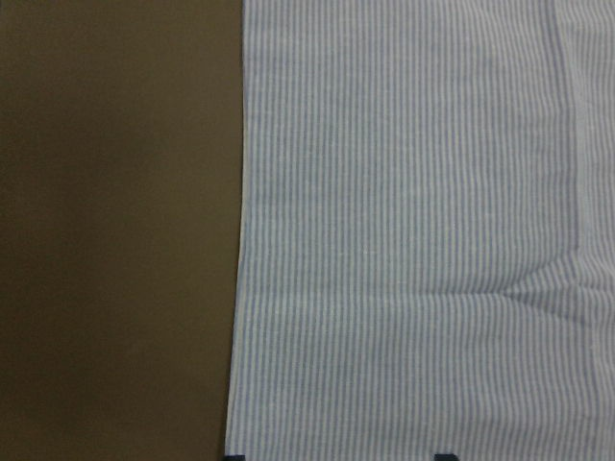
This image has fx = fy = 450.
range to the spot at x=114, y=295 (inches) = 6.6
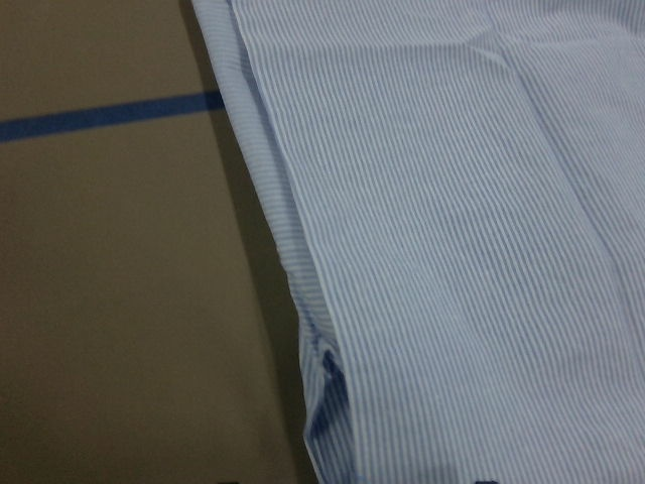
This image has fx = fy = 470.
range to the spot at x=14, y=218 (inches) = 7.0
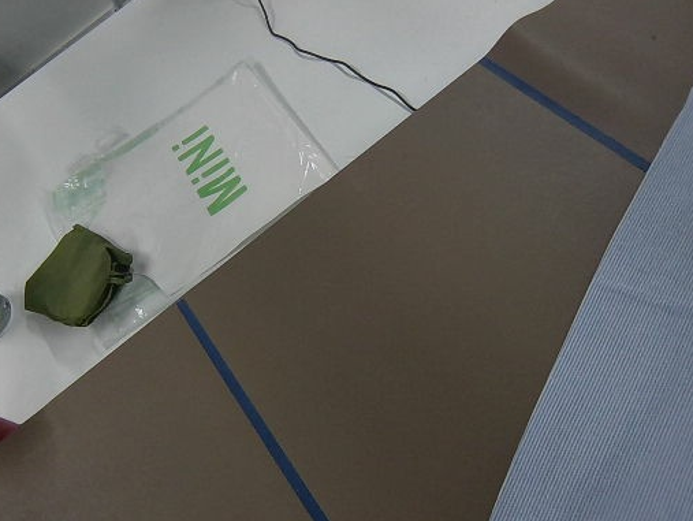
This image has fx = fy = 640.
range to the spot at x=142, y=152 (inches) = 36.2
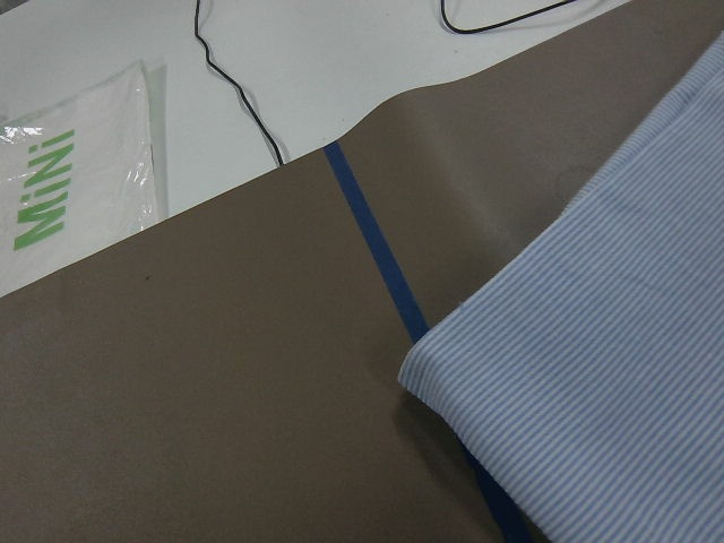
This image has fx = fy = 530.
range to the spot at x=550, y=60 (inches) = 12.5
